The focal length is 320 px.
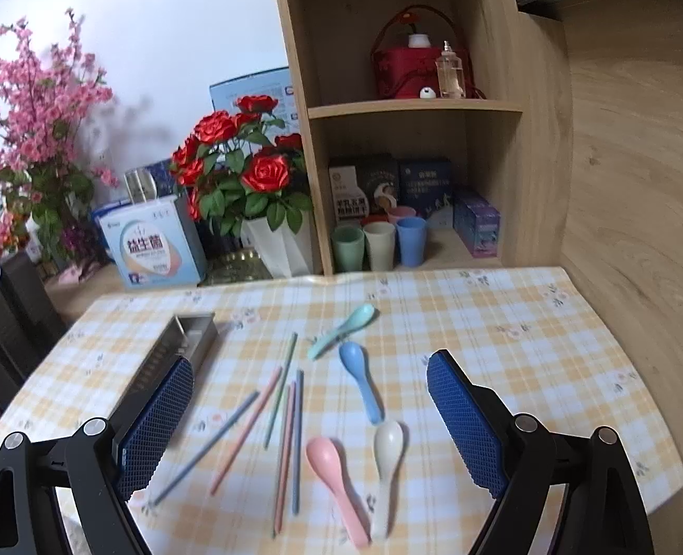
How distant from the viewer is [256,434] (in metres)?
0.381

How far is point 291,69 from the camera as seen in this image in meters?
0.471

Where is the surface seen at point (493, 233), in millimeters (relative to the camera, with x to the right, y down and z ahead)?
(372, -104, 720)

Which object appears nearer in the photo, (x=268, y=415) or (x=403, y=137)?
(x=268, y=415)

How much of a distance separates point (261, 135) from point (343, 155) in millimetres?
409

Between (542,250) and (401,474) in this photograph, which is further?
(542,250)

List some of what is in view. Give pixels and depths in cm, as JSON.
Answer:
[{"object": "blue spoon", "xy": [359, 379], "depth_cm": 43.5}, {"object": "green spoon", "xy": [343, 330], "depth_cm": 53.4}, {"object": "pink spoon", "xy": [336, 481], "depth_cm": 30.6}, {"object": "white spoon", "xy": [385, 472], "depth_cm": 32.1}]

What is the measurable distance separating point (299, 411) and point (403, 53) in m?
0.757

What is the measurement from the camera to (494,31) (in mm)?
470

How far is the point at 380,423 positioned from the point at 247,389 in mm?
205

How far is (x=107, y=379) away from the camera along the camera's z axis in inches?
18.44

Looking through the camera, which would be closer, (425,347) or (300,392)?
(300,392)

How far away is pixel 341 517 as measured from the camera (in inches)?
10.96

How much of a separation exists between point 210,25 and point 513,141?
88.4 cm

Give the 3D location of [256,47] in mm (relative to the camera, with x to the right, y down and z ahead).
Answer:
(-226, -666, 738)

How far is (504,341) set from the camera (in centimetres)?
48.0

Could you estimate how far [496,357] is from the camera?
45.3 centimetres

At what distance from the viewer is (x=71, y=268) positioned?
3.240 ft
